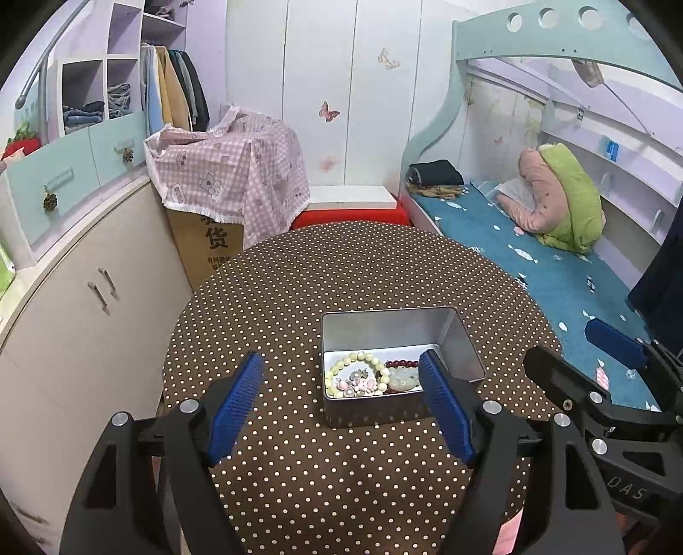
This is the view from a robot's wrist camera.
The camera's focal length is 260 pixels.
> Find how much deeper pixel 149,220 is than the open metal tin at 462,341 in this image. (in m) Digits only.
0.563
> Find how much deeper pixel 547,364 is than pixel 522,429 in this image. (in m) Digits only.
0.032
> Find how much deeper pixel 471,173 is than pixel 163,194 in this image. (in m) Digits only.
0.847
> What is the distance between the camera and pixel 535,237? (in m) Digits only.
1.206
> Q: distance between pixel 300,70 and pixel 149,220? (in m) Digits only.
1.191
